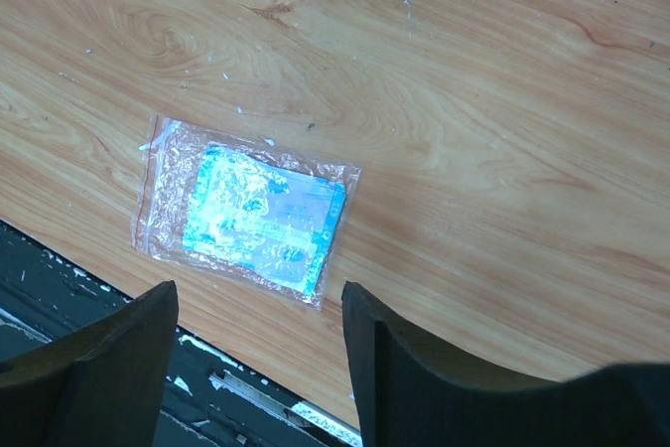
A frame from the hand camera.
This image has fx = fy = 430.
**Question:** Relative to where the hand is now, is the black mounting rail at (8, 288) left or right?
**Answer:** Left.

**Question:** how far do the fingers have to go forward to get to the black mounting rail at (8, 288)
**Answer:** 9.7 cm.

